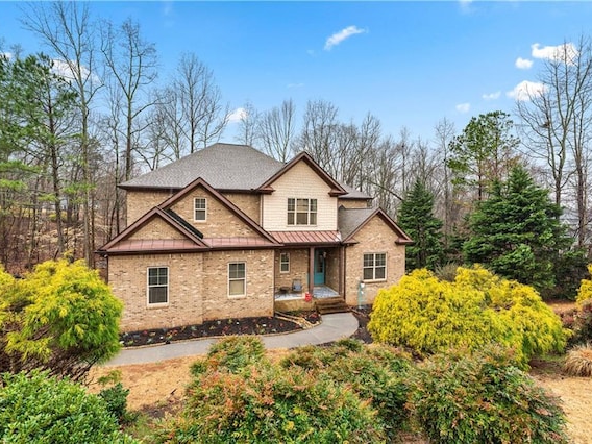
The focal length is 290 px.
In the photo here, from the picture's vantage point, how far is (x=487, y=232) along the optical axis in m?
18.5

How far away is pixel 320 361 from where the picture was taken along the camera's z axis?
5330 millimetres

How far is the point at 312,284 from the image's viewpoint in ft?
47.9

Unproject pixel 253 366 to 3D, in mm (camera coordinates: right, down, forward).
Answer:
(-575, 1962, 3911)

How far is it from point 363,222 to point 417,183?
9.50 m

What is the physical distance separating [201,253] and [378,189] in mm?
24332

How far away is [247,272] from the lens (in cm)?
1282

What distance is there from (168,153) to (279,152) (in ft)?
34.8

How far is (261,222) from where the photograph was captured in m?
15.1

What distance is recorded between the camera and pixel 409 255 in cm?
2265

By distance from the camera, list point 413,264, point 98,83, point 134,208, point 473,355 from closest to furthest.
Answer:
point 473,355 < point 134,208 < point 98,83 < point 413,264

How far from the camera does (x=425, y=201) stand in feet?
72.8

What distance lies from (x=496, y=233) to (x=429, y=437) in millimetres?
17146

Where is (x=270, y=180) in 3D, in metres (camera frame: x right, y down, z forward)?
(-1.30, -2.09, 14.62)

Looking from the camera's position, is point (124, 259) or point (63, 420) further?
point (124, 259)

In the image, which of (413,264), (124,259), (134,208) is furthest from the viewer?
(413,264)

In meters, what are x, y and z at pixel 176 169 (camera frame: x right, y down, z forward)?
(-6.41, -2.83, 15.33)

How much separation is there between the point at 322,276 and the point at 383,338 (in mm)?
9727

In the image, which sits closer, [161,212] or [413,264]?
[161,212]

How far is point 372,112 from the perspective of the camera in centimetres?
3024

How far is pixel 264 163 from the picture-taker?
57.0ft

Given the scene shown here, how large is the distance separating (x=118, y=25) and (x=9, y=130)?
10.1 metres

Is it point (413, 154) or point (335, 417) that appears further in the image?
point (413, 154)
